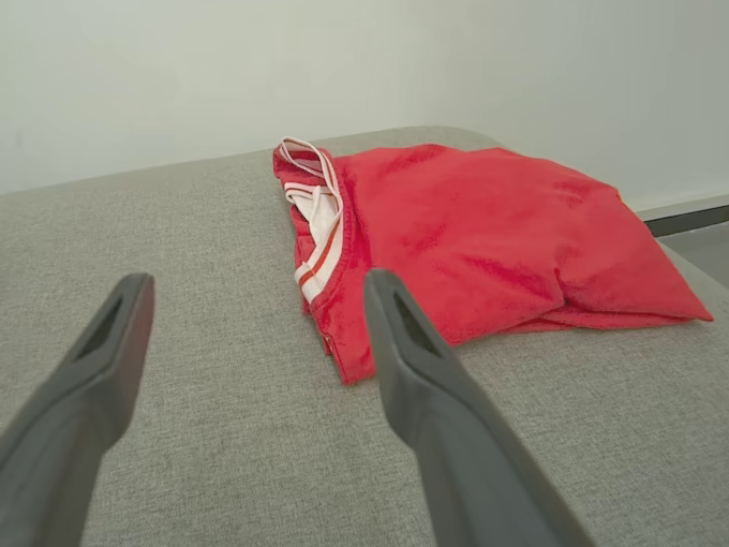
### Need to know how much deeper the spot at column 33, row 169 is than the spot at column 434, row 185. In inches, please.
11 in

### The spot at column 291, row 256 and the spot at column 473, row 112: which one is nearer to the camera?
The spot at column 291, row 256

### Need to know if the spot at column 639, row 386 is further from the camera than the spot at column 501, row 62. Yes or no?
No

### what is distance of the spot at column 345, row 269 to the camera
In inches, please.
12 in

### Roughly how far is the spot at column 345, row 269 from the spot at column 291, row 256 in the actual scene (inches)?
2 in

